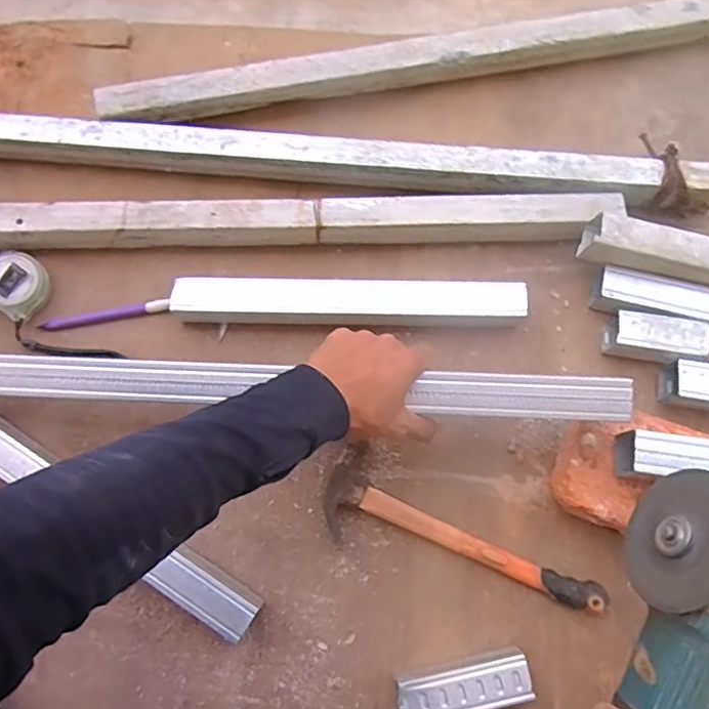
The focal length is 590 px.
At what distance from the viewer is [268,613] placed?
0.53 m

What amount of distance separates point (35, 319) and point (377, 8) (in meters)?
0.54

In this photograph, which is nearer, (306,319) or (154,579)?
(154,579)

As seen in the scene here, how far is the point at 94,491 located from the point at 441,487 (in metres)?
0.36

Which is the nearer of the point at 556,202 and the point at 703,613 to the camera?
the point at 703,613

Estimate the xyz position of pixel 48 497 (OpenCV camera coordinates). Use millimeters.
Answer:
(-144, 67, 267)

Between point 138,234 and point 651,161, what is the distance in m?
0.52

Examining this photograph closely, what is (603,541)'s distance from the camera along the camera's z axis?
55.2 cm

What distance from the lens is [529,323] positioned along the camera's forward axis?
619 millimetres

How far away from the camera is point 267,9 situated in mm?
720

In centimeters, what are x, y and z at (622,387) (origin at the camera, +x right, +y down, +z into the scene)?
(21.5, 2.7, 48.8)

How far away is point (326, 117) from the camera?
26.73 inches

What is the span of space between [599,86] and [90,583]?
2.341 feet

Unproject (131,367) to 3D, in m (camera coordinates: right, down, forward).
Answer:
(-0.191, 0.011, 0.492)

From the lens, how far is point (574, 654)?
0.53 metres

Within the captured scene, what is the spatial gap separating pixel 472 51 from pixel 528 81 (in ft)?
0.28

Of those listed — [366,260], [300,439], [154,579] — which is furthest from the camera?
[366,260]

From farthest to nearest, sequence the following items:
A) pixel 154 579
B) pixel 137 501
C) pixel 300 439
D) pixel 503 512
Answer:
1. pixel 503 512
2. pixel 154 579
3. pixel 300 439
4. pixel 137 501

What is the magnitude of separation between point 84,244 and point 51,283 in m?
0.06

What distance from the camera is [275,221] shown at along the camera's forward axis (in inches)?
23.29

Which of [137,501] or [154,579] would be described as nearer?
[137,501]

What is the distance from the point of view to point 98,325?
1.942 feet

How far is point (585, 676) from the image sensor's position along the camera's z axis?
522 mm
